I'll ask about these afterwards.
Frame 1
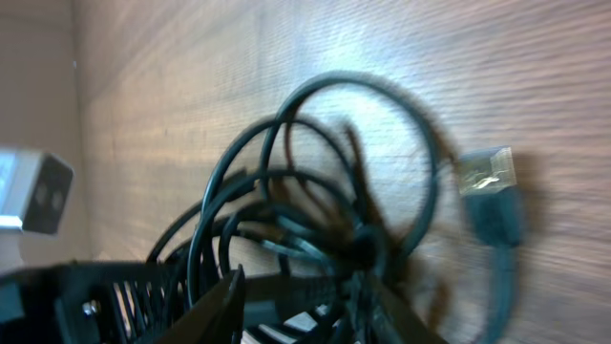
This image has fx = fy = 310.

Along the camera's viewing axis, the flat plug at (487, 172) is 4.2 inches out.
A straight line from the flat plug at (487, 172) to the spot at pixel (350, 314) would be 3.2 inches long.
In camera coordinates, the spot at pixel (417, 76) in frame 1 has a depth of 5.0 inches.
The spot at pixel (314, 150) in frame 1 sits 6.7 inches from the camera.
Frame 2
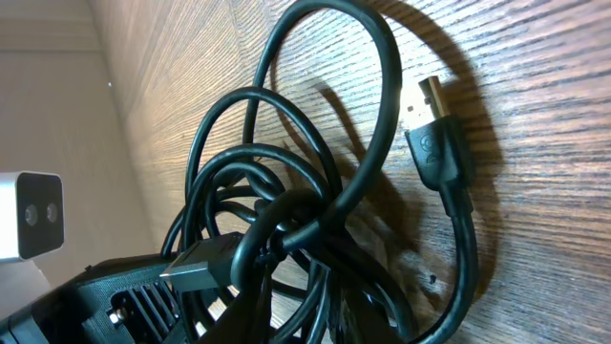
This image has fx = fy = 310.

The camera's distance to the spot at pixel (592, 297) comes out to 3.0 inches.
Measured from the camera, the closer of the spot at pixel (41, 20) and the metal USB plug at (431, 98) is the metal USB plug at (431, 98).
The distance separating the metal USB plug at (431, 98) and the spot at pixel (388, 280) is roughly 2.5 inches.
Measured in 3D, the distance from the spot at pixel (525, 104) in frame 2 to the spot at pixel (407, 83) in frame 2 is 1.4 inches.
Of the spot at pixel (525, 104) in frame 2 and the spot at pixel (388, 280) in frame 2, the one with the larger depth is the spot at pixel (388, 280) in frame 2.
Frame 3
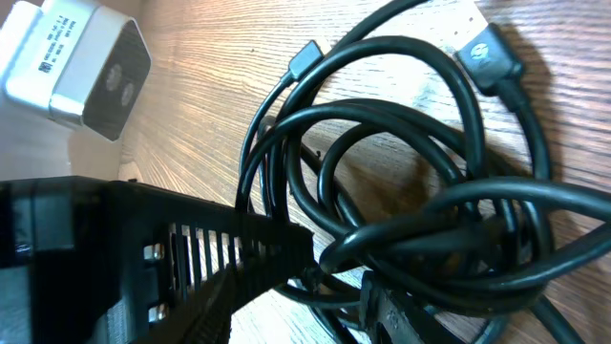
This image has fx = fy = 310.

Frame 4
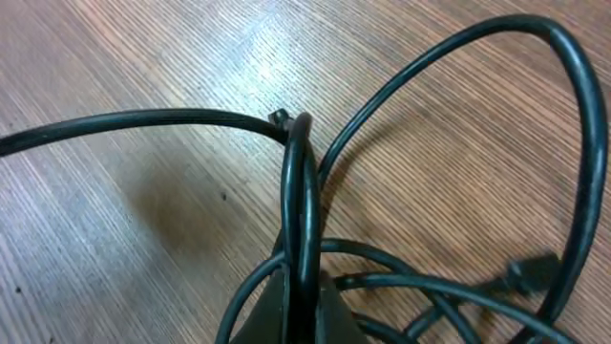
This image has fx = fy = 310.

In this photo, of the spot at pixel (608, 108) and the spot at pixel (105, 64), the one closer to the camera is the spot at pixel (608, 108).
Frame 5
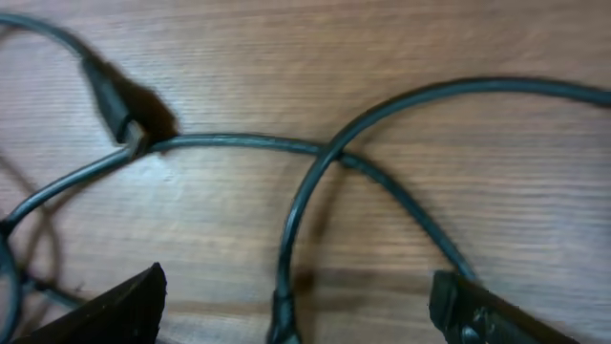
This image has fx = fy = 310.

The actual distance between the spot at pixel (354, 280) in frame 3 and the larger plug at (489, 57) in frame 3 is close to 4.4 inches.
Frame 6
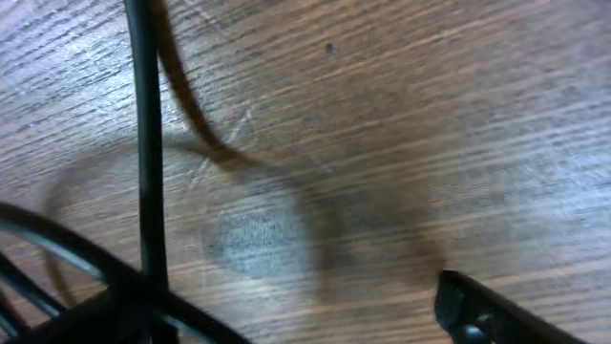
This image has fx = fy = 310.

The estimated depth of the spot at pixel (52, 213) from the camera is 4.4 inches.
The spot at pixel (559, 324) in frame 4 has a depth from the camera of 5.1 inches.
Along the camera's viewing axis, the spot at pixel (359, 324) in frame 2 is 2.4 inches out.
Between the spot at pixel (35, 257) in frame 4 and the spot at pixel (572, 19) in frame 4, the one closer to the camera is the spot at pixel (572, 19) in frame 4.
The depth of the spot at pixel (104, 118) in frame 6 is 3.7 inches.
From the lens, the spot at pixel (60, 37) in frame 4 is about 8.4 inches away.
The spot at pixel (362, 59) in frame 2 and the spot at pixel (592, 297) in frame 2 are 3.8 inches apart.
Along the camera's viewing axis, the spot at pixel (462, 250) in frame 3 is 3.3 inches out.
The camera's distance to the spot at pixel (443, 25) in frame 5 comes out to 4.8 inches.
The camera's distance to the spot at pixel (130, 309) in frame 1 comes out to 6.2 inches.
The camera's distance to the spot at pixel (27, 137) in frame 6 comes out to 3.9 inches.
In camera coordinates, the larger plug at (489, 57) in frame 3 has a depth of 4.0 inches.
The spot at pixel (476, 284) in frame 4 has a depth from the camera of 5.4 inches.
